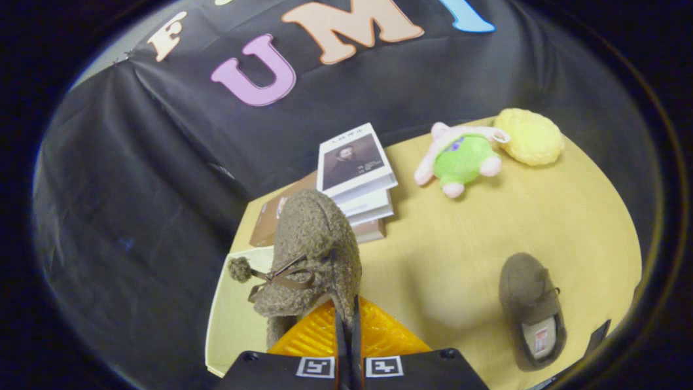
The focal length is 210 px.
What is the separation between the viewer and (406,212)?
0.44 m

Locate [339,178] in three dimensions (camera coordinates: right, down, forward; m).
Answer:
(-0.014, -0.039, 0.448)

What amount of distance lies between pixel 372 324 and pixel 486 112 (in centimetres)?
85.5

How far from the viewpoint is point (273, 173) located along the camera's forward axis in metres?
0.97

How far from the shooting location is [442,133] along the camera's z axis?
44.6 centimetres

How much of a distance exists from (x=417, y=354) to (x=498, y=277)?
1.017 feet

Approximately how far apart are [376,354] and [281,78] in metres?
0.84

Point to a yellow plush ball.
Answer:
(530, 137)

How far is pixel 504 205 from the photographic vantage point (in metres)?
0.34

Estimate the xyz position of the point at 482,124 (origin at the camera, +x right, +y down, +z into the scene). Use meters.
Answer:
(0.427, -0.274, 0.551)

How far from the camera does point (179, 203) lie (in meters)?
0.68

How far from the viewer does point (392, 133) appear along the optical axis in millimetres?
773

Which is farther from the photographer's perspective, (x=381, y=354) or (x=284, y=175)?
(x=284, y=175)

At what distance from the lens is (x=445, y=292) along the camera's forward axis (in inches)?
11.43

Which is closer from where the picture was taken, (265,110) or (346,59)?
(346,59)

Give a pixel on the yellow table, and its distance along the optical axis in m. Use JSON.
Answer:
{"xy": [483, 235], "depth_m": 0.325}

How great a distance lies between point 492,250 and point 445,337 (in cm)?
18.6

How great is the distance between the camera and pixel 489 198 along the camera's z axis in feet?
1.20

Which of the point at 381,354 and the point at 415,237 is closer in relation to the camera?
the point at 381,354

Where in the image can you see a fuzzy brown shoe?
(313, 254)
